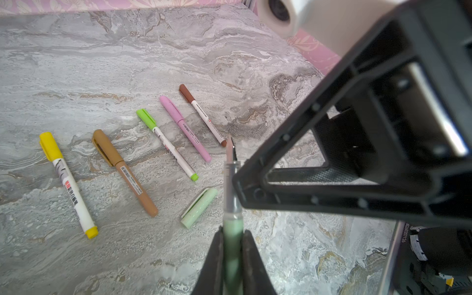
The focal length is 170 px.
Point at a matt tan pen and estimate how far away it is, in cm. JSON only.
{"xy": [100, 140], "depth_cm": 22.3}
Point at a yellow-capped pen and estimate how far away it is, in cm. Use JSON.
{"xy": [48, 143], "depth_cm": 20.4}
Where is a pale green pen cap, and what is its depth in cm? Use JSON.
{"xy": [197, 207], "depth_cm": 21.7}
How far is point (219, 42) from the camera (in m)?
0.440
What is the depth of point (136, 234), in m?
0.193
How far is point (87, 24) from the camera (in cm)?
33.6
